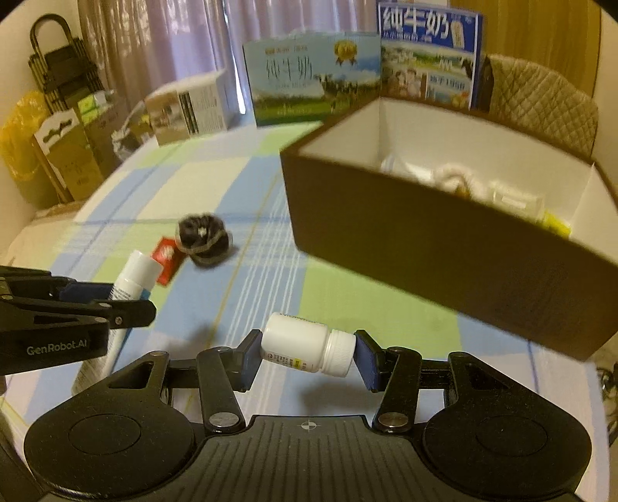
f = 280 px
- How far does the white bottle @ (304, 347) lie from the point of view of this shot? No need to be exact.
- 5 inches
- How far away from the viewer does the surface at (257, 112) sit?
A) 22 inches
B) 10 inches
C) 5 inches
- A)
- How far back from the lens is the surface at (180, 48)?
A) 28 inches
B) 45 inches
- B)
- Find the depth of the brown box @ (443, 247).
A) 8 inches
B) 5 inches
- A)
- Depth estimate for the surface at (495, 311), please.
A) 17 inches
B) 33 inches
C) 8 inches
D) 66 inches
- C)
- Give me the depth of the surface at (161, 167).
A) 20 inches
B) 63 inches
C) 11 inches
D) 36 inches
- A)
